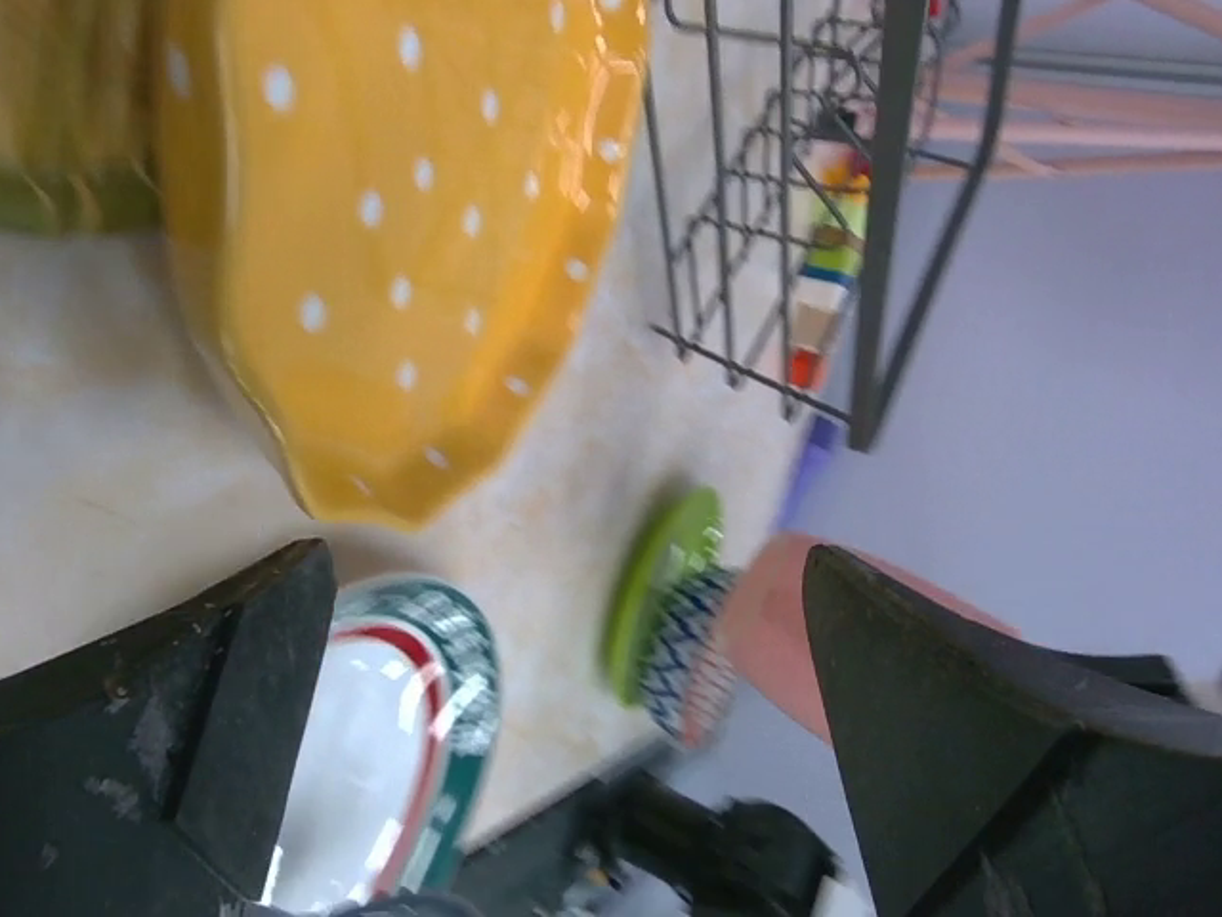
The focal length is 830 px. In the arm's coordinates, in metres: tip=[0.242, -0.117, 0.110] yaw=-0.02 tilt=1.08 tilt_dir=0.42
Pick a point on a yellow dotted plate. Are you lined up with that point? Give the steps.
Yellow dotted plate: pixel (398, 132)
Going straight down, the gripper lands at: (315, 479)
Gap right in the image ≈ 0.041 m
Gap up in the image ≈ 0.066 m
Image right, in the arm's axes = (cos(yaw), sin(yaw)) = (cos(-0.02), sin(-0.02)) = (1.000, -0.020)
Image up, in the arm's axes = (-sin(yaw), cos(yaw)) = (0.020, 1.000)
Move = gap right · image right + gap up · image up = 0.041 · (1.000, -0.020) + 0.066 · (0.020, 1.000) = (0.042, 0.065) m
Goal = tip + move = (0.242, -0.117) + (0.042, 0.065) = (0.284, -0.052) m
Length of the move = √(0.042² + 0.065²) = 0.077 m
Lined up (within 0.02 m)? 0.077 ≥ 0.02, so no
